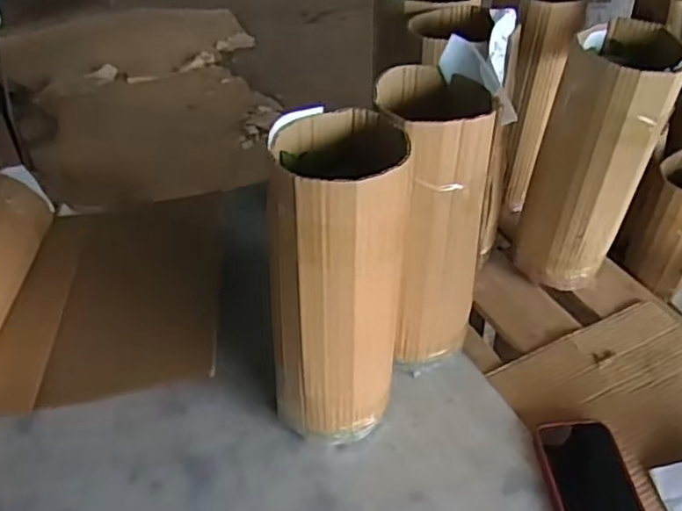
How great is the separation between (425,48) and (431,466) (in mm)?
421

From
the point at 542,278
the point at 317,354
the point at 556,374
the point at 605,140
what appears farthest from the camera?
the point at 542,278

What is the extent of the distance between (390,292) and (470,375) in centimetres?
21.4

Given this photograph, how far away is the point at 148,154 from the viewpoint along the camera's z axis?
2.675 meters

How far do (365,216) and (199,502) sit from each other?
0.340m

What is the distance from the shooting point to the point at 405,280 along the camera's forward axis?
0.632 m

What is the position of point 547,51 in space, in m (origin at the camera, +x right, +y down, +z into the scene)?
(0.246, -0.244, 0.764)

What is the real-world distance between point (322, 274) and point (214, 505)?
0.892ft

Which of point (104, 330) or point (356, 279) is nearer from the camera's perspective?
point (356, 279)

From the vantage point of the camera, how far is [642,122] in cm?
61.8

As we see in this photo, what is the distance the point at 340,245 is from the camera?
49.7 cm

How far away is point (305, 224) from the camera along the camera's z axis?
0.486 m

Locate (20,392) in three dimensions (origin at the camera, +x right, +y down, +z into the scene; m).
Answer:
(-0.349, 0.150, 0.733)

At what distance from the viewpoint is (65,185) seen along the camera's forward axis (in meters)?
2.627

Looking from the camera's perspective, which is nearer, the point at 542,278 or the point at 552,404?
the point at 552,404

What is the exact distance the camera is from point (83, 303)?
2.856 ft

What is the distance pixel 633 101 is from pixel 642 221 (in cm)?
57.2

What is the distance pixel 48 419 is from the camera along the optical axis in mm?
711

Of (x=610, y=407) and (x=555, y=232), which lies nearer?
(x=610, y=407)

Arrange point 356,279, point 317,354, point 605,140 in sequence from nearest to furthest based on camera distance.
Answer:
1. point 356,279
2. point 317,354
3. point 605,140

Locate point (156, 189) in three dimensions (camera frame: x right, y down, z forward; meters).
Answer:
(-0.740, -0.267, 2.676)

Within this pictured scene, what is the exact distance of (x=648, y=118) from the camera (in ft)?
2.017

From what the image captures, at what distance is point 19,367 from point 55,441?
115 millimetres
